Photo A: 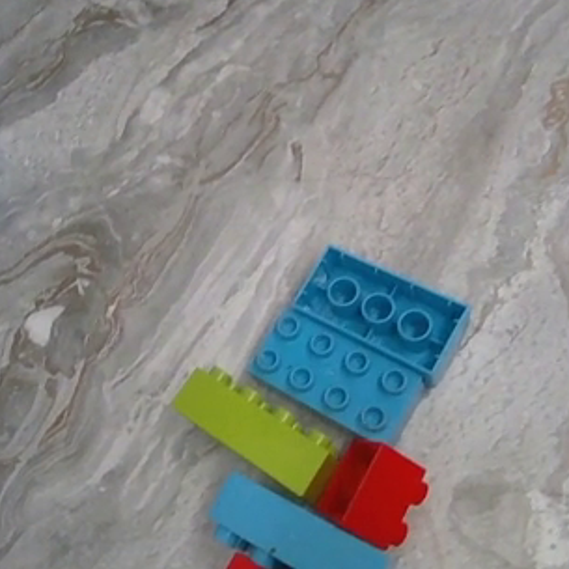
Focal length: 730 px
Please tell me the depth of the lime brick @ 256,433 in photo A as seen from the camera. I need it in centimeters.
27.5 cm, roughly.
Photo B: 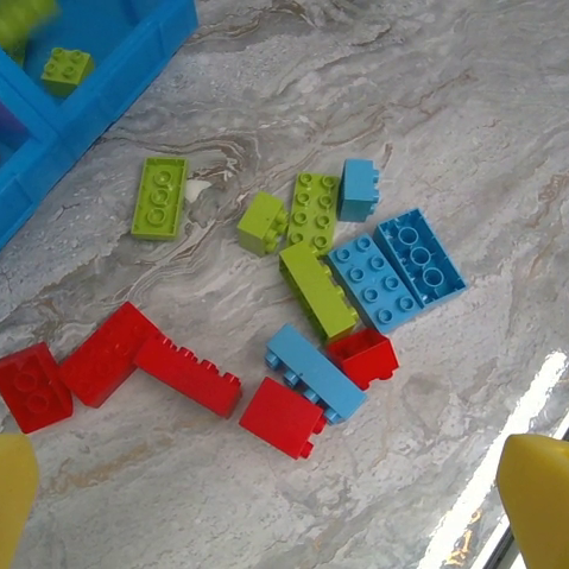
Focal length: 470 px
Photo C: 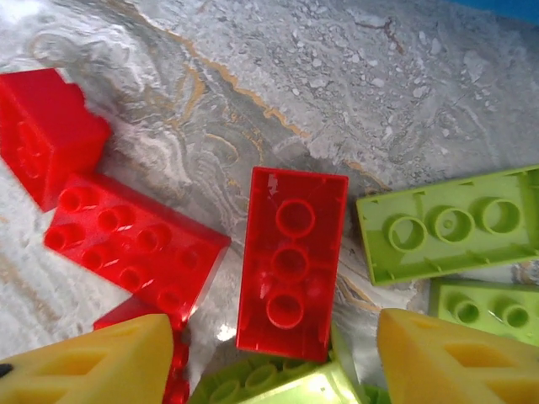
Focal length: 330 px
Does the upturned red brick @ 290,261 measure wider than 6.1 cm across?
no
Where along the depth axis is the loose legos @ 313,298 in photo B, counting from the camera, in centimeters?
Its depth is about 28.7 cm.
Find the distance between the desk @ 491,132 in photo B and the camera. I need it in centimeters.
It's 35.9 cm away.
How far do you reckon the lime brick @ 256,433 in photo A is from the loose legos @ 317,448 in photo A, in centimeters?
They're about 2.4 cm apart.
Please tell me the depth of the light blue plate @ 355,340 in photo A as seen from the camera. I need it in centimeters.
Approximately 29.1 cm.
